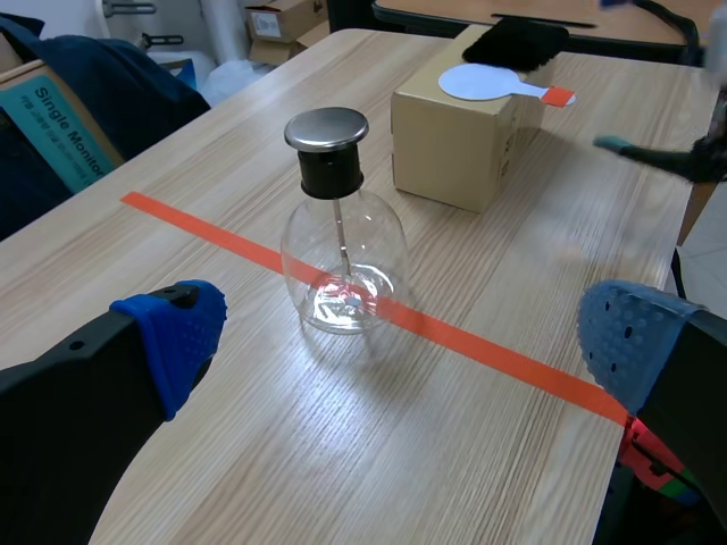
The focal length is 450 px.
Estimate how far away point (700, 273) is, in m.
1.22
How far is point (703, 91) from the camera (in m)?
0.53
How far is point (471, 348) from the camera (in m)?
0.33
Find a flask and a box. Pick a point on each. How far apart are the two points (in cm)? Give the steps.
Flask: pixel (342, 274), depth ~ 30.6 cm
Box: pixel (449, 141), depth ~ 39.0 cm
Gap in the image plane ~ 14.7 cm
Depth gap = 39.0 - 30.6 = 8.4 cm
Straight-line distance = sqrt(gap in the image plane**2 + depth gap**2) = sqrt(14.7**2 + 8.4**2) = 16.9 cm
